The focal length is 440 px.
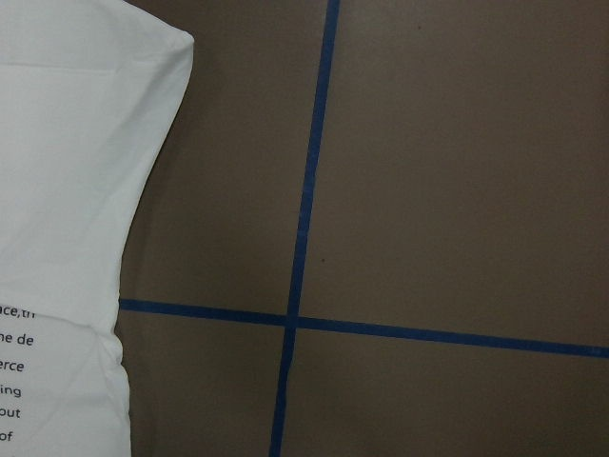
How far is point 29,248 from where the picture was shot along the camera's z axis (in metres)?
0.366

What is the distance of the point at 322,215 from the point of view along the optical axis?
1.245 ft

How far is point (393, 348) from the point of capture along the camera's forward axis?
0.390 m

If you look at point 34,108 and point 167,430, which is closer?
point 34,108

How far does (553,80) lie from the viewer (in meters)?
0.381

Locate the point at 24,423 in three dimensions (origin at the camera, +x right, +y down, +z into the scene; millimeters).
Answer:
(-241, 168, 374)

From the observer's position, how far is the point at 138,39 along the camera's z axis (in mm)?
361

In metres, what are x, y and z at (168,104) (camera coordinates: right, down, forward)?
(-0.113, -0.101, 0.362)

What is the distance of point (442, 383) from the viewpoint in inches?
15.51

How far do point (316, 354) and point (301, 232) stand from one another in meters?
0.108

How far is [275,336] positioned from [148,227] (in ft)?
0.472

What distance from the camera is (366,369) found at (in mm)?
390

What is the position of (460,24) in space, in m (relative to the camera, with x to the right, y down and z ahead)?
(0.131, -0.173, 0.374)

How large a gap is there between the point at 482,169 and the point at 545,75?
0.320 ft

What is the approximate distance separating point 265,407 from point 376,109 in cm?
27.8

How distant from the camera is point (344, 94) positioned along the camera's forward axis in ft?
1.226

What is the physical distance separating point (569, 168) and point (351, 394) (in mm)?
277

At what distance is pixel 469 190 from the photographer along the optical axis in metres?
0.384

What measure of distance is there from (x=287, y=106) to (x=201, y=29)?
9.5cm
